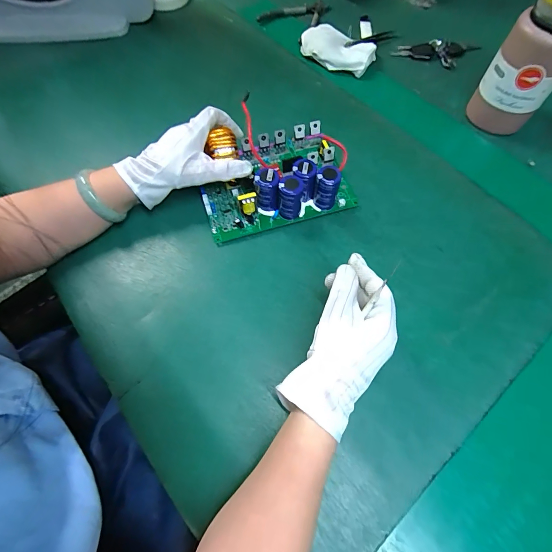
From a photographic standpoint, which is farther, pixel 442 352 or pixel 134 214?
pixel 134 214

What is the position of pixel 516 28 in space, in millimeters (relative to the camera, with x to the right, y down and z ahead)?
(304, -313, 413)

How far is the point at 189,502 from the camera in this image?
0.30 m

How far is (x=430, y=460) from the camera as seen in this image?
1.034 ft

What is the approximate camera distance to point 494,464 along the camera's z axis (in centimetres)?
31.4

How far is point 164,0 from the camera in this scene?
63.7cm

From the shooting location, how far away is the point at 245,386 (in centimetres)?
34.4

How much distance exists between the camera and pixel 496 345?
1.190ft

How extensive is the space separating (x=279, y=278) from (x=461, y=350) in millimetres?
220

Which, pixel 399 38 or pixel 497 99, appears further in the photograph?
pixel 399 38

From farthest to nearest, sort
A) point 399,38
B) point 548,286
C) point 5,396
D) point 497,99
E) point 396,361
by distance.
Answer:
point 399,38, point 497,99, point 548,286, point 396,361, point 5,396

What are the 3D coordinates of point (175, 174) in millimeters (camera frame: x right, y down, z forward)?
(-117, -118, 382)

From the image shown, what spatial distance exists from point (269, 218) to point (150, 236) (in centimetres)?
15.3

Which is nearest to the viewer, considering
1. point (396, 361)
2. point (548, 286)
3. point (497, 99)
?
point (396, 361)

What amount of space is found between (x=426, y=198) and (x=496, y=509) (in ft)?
1.16

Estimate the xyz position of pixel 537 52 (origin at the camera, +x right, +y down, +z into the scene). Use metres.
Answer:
(0.321, -0.275, 0.401)

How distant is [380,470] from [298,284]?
8.16 inches

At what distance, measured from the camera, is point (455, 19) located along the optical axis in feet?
2.08

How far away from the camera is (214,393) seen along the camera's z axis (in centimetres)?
34.0

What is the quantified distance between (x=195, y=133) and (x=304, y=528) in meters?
0.40

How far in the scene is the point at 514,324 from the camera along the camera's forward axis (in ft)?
1.23

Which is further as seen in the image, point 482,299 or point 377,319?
point 482,299

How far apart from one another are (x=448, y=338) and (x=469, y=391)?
0.06 meters
